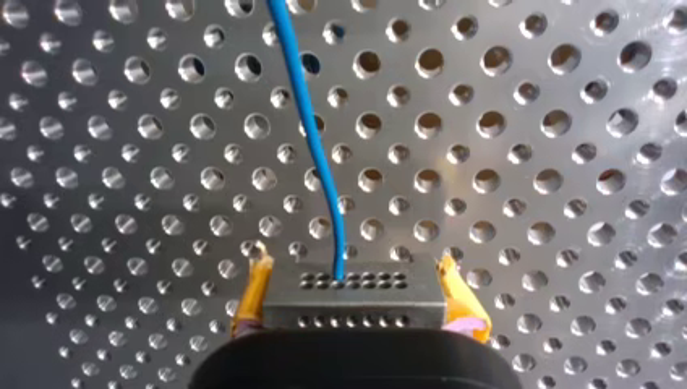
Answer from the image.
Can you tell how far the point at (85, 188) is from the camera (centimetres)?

approx. 19.4 centimetres

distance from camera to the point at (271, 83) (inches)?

approx. 6.5 inches

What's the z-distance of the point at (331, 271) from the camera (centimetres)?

approx. 12.1 centimetres

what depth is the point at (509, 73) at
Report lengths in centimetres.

approx. 15.4 centimetres

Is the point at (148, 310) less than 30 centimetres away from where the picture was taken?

yes

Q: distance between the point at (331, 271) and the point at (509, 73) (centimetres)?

approx. 8.6 centimetres

